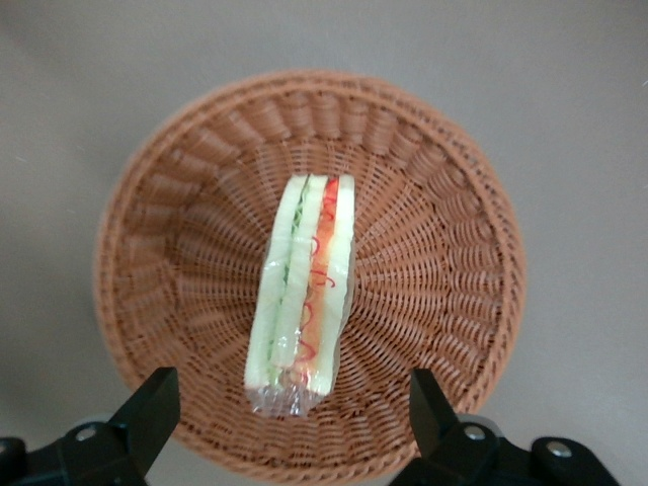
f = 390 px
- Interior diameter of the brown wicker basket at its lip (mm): 273
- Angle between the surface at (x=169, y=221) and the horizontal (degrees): 49
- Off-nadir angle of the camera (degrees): 9
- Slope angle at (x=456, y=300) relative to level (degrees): 64
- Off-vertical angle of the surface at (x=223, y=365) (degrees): 86
